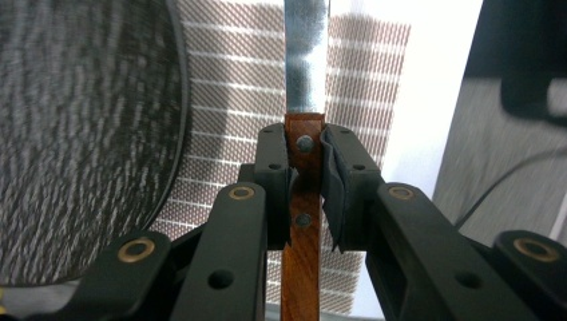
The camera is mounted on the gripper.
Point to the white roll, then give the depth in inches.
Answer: white roll not found
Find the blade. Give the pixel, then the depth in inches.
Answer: (306, 60), 3.9 inches
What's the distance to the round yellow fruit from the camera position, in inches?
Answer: no round yellow fruit in view
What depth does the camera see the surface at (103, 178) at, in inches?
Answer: 5.7 inches
